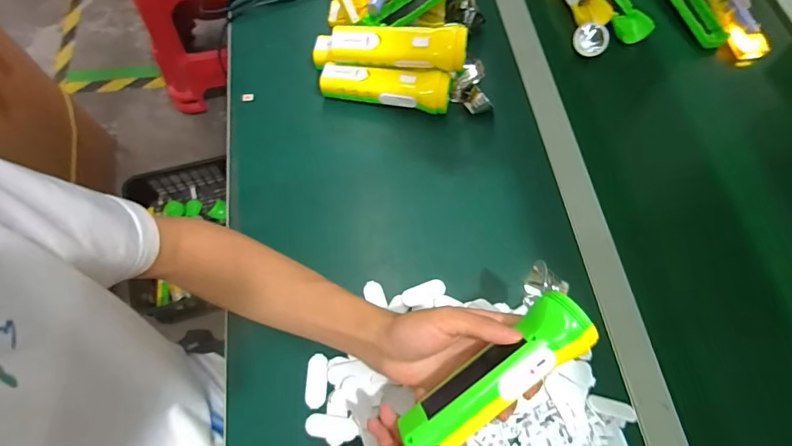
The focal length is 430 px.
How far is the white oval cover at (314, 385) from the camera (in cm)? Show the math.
Edges: (319, 353), (314, 409)
True size ≈ 5.6 cm
Apparent size = √((319 - 314)² + (409 - 353)²) = 56 px
Depth = focal length × true size / apparent size = 430 × 5.6 / 56 = 43.0 cm
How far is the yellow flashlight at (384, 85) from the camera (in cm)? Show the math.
Edges: (318, 84), (449, 93)
True size ≈ 16.7 cm
Apparent size = √((449 - 318)² + (93 - 84)²) = 131 px
Depth = focal length × true size / apparent size = 430 × 16.7 / 131 = 54.8 cm
